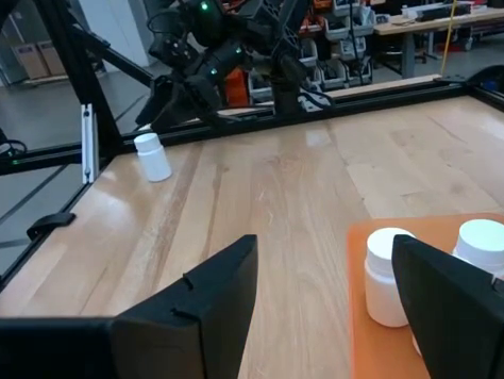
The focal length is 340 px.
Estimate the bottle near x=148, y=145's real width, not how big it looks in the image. 3.9cm
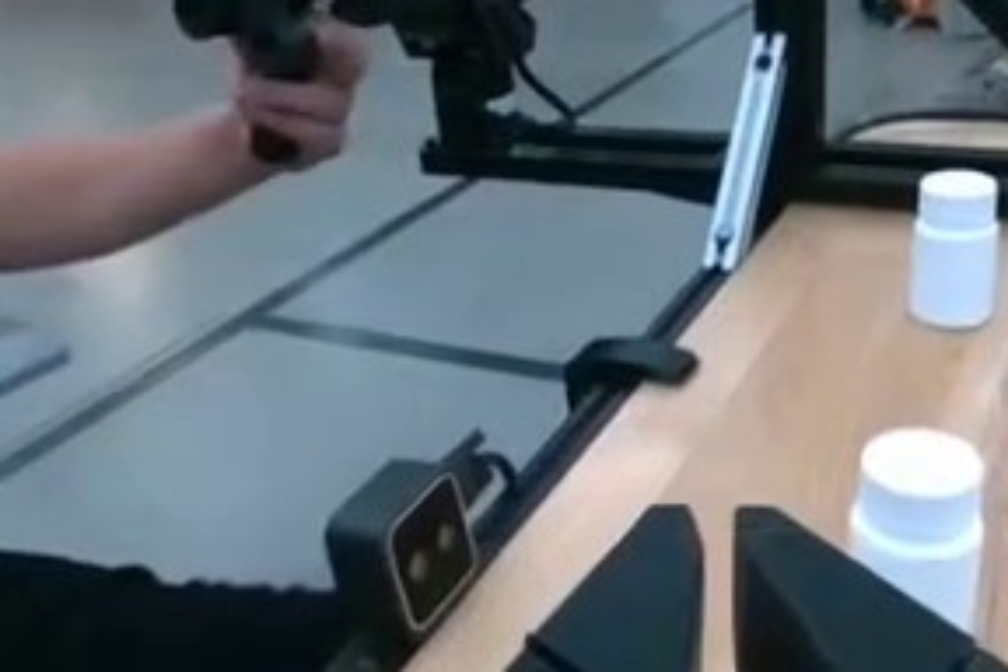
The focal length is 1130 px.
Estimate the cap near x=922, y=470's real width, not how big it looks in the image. 3.3cm
